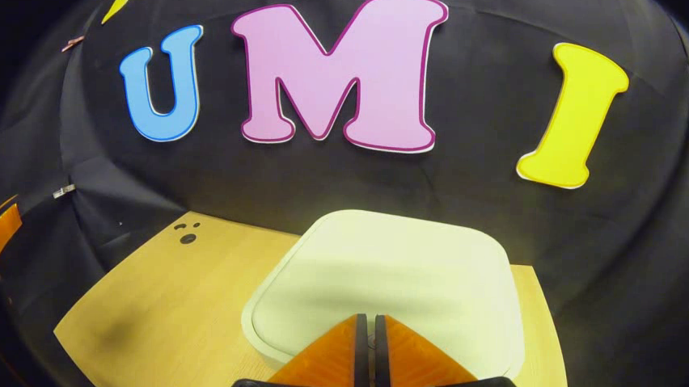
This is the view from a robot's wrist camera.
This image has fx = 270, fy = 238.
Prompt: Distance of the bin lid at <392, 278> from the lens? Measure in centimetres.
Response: Approx. 20.2 cm

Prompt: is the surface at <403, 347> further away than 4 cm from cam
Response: Yes

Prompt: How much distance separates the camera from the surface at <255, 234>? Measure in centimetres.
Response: Approx. 68.6 cm

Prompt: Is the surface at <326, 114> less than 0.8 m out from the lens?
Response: Yes

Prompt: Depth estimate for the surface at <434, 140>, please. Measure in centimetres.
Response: Approx. 38.1 cm

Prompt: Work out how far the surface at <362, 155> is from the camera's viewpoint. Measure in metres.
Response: Approx. 0.435 m

